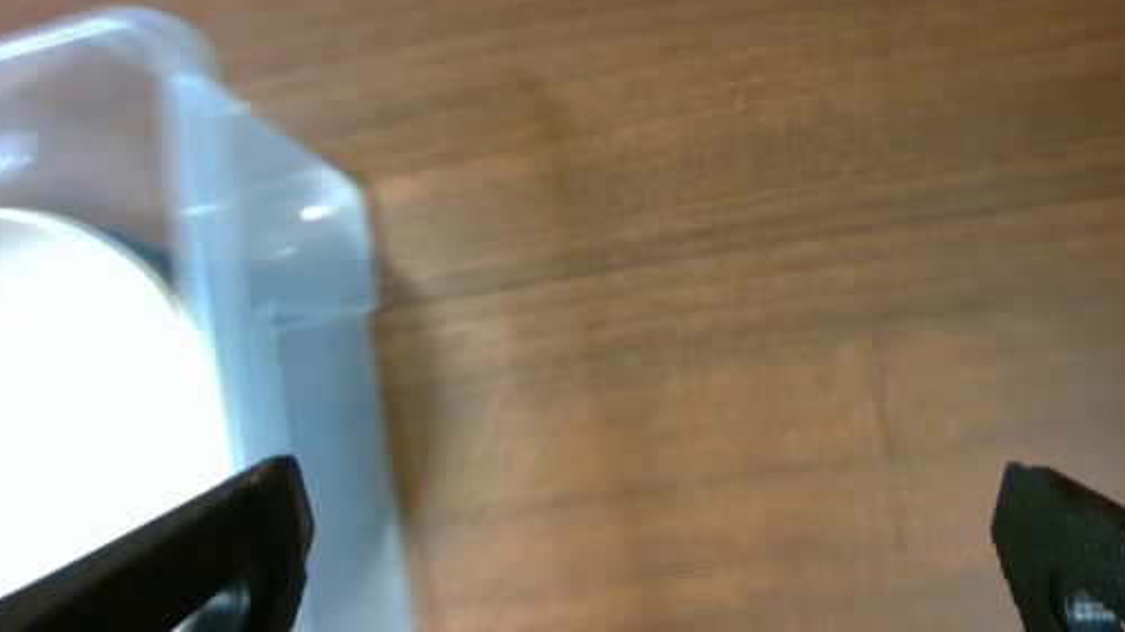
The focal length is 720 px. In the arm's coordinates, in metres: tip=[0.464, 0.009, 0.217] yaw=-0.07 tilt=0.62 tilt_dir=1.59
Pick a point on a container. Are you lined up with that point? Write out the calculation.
Container: at (116, 143)
Spot straight below the gripper: (705, 406)
Offset right in the picture ~ -0.220 m
Offset up in the picture ~ 0.098 m
Picture right, in the arm's axes = (cos(yaw), sin(yaw)) = (cos(-0.07), sin(-0.07)) = (0.998, -0.070)
Picture up, in the arm's axes = (-sin(yaw), cos(yaw)) = (0.070, 0.998)
Move = offset right * picture right + offset up * picture up = -0.220 * (0.998, -0.070) + 0.098 * (0.070, 0.998) = (-0.213, 0.113) m
Target = tip + move = (0.464, 0.009) + (-0.213, 0.113) = (0.251, 0.122) m
Length of the move = sqrt((-0.213)**2 + 0.113**2) = 0.241 m
Lined up (within 0.02 m)? 0.241 >= 0.02, so no
